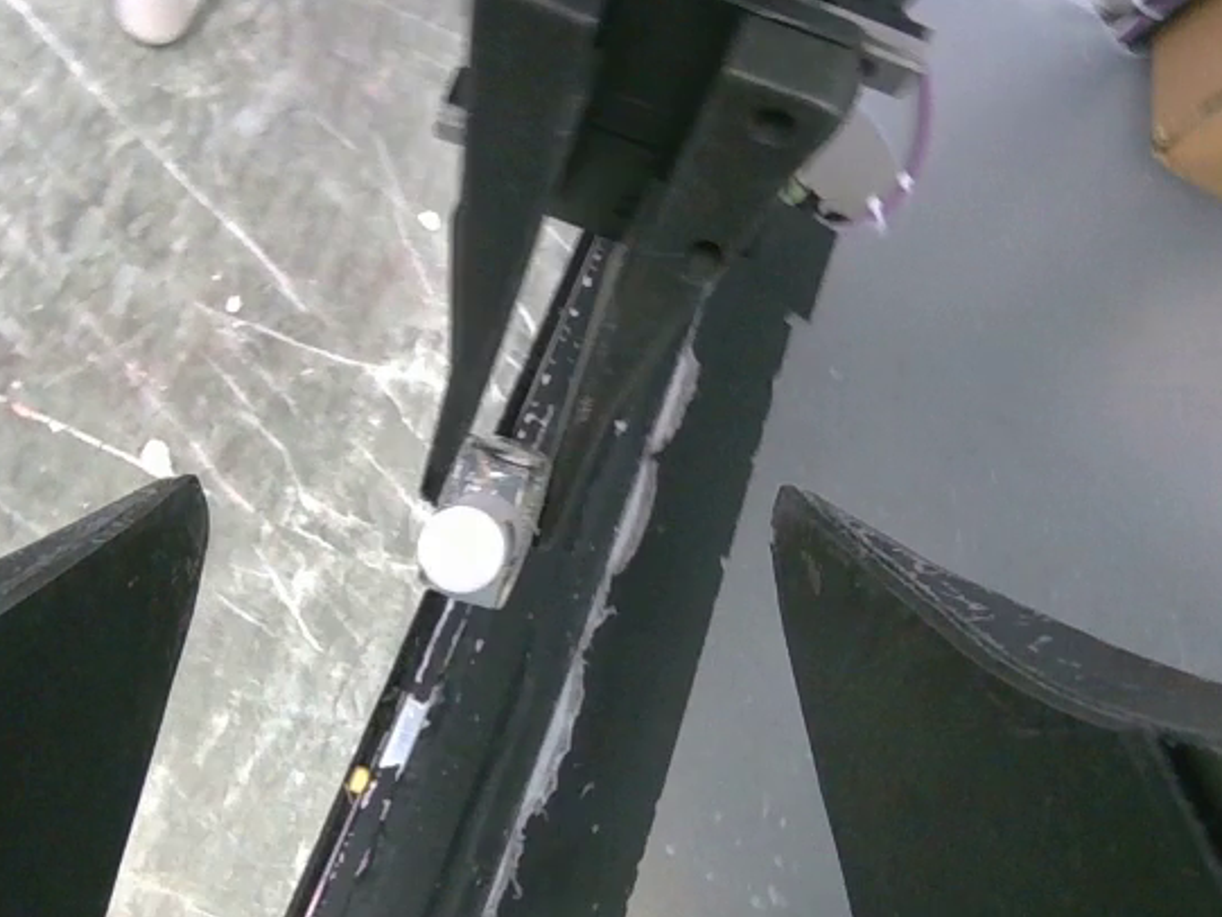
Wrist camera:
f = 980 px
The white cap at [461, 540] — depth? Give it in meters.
Estimated at 0.198 metres.
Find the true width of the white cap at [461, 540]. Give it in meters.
roughly 0.018 metres
